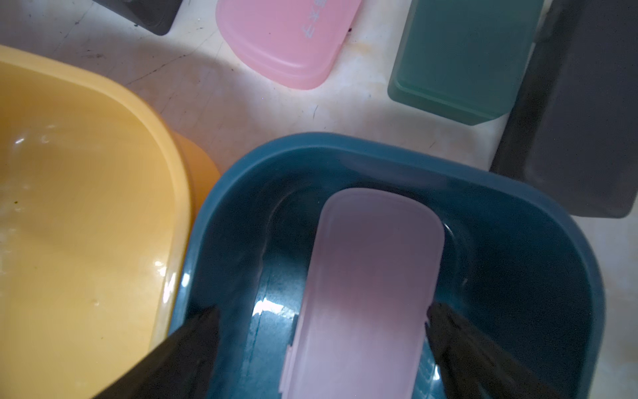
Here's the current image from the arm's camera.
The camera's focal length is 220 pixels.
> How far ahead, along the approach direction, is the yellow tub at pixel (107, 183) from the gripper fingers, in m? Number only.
0.074
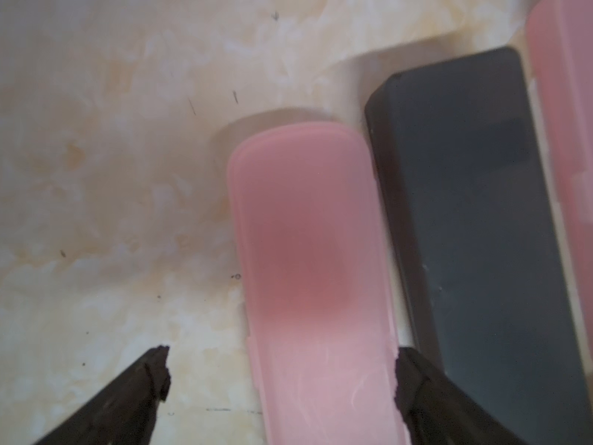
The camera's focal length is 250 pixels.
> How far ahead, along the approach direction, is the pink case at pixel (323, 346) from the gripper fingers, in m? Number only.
0.036
